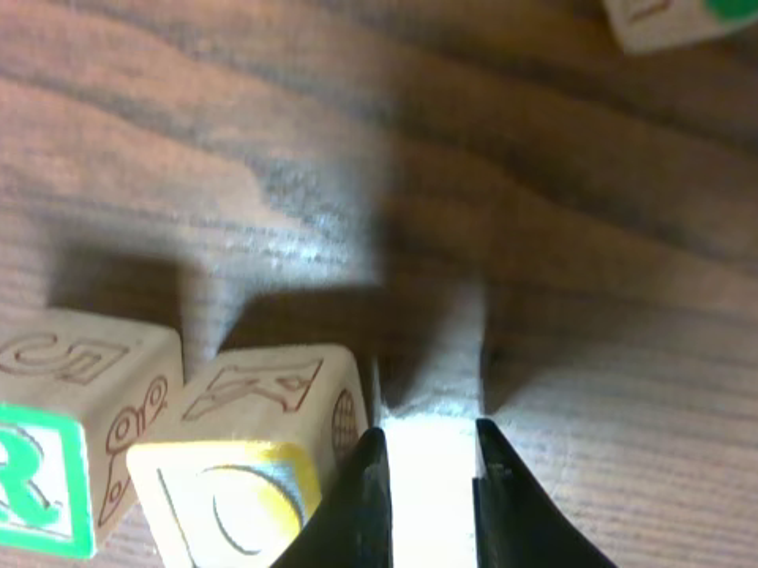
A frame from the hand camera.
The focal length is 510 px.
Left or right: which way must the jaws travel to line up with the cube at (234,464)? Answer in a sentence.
For alignment with the cube at (234,464), the direction of travel is left.
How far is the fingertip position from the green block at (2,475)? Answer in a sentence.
The gap between the jaw tips and the green block at (2,475) is about 68 mm.
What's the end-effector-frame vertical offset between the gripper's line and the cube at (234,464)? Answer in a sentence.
Aligning the fingers with the cube at (234,464), as seen in the wrist camera, takes a vertical move of 13 mm up.
